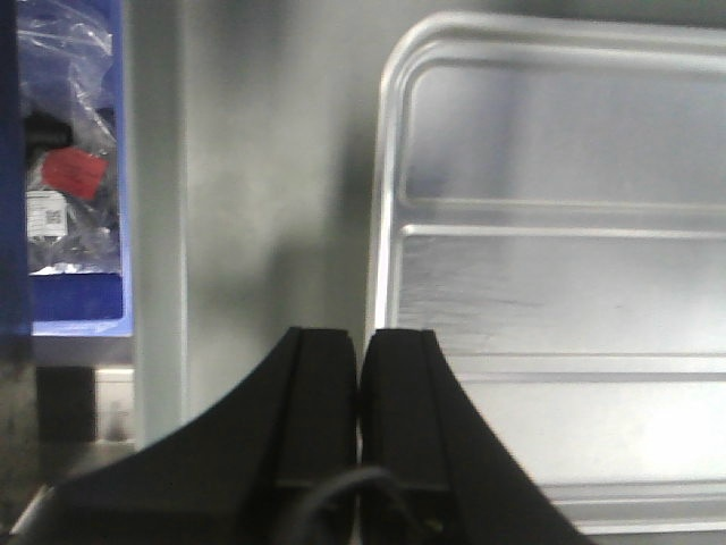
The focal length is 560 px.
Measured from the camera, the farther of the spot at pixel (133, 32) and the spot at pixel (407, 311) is the spot at pixel (407, 311).
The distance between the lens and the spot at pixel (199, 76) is 15.5 cm.
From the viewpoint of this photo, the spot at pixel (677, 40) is 15.9 cm away.
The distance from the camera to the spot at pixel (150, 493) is 6.0 cm.
